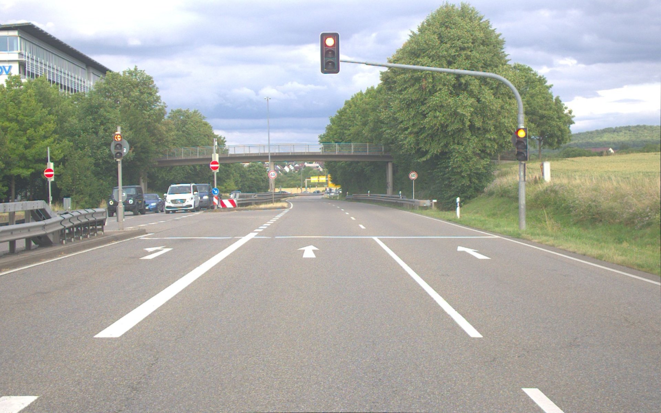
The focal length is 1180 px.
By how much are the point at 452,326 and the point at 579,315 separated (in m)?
1.97

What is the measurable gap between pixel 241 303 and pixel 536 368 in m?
5.85

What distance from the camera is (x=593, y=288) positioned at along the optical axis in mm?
17443

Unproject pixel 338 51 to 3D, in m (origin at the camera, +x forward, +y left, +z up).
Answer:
(38.75, -0.35, 4.93)

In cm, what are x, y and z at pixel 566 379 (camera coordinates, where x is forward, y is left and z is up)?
(928, -188, -139)

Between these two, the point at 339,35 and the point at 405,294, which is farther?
the point at 339,35

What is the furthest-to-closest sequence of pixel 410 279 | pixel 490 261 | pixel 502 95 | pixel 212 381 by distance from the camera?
1. pixel 502 95
2. pixel 490 261
3. pixel 410 279
4. pixel 212 381

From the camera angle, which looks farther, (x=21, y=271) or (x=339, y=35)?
(x=339, y=35)

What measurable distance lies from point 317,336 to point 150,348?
169 centimetres

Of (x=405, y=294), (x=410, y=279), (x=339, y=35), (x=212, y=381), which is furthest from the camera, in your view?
(x=339, y=35)

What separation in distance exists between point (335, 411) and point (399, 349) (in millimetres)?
3074

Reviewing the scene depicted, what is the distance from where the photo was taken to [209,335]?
1190 centimetres

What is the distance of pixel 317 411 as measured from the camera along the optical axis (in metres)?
7.91

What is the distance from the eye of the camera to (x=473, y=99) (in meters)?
75.2

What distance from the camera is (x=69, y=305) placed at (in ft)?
48.6

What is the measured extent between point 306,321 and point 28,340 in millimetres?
3010

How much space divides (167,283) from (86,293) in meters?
1.64

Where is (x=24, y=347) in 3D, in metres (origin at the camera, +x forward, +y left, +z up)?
(11.05, 2.84, -1.35)

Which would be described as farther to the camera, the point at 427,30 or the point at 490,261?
the point at 427,30

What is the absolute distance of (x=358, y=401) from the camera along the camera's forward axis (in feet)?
27.1

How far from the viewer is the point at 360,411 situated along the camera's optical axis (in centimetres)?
799

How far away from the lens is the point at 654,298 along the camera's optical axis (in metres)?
16.0

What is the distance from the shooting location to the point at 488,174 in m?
76.8
